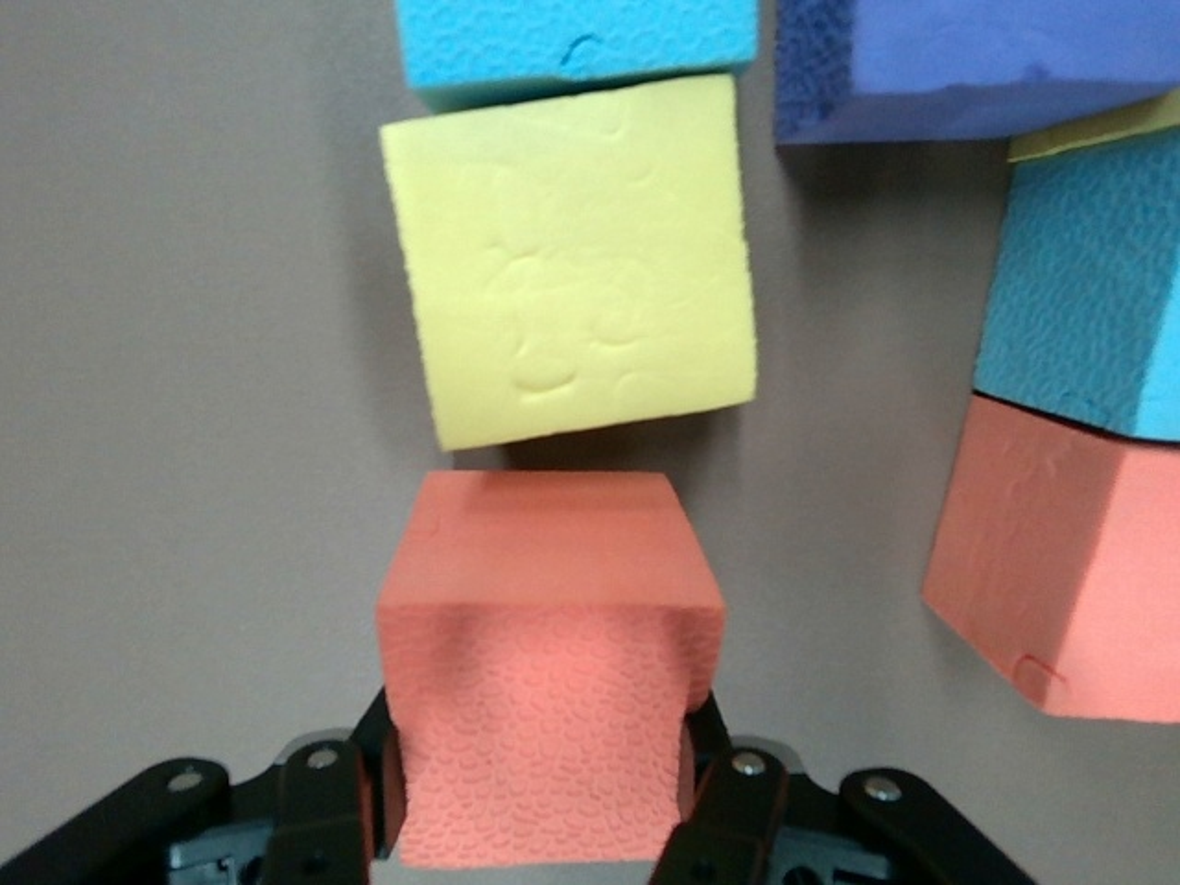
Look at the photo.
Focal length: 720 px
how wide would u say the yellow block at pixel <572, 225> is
Around 6.0 centimeters
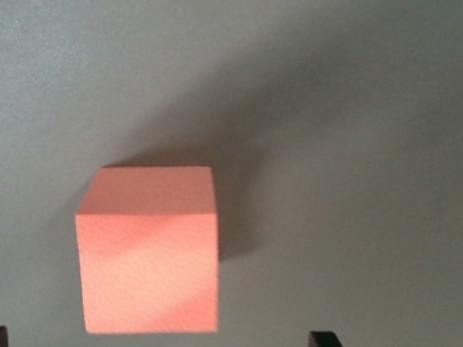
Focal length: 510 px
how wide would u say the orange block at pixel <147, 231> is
Around 5.8 centimeters
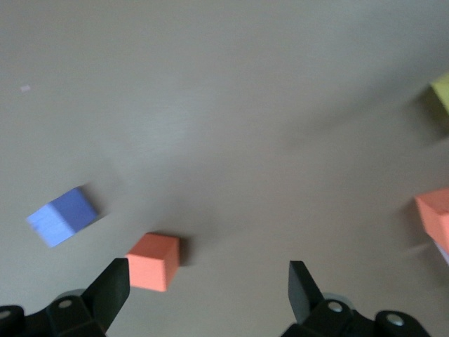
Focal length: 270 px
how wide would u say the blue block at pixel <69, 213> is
Around 6.0 centimeters
